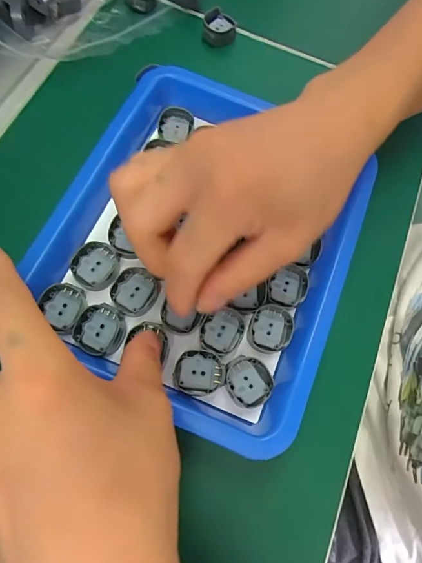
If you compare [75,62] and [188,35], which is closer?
[75,62]

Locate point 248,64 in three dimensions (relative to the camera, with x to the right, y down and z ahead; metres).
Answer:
(0.032, -0.189, 0.313)

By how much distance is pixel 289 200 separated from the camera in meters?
0.146

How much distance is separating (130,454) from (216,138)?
0.416ft

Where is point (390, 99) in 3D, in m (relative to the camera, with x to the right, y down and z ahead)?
(0.084, -0.085, 0.168)

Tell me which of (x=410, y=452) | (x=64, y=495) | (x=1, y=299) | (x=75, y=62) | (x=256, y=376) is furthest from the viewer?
(x=75, y=62)

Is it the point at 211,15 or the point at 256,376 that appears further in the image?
the point at 211,15

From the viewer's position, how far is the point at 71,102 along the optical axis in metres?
0.280

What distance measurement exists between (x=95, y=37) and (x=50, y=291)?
216mm

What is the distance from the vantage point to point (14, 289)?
154 millimetres

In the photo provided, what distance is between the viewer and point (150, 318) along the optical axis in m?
0.223

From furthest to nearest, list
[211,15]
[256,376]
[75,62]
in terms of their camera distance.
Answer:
[211,15]
[75,62]
[256,376]

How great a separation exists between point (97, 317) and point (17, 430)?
0.094 m

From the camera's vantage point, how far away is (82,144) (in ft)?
1.007

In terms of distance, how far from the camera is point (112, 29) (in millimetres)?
295

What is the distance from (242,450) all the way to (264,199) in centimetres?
12.4

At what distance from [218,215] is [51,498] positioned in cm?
11.3

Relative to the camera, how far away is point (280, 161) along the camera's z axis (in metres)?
0.146

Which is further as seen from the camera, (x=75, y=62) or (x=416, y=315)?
(x=416, y=315)

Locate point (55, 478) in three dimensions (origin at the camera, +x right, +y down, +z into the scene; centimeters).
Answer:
(-5.0, 6.3, 11.6)

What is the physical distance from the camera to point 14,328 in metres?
0.140

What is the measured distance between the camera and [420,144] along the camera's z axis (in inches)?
9.96

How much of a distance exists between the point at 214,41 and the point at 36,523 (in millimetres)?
332
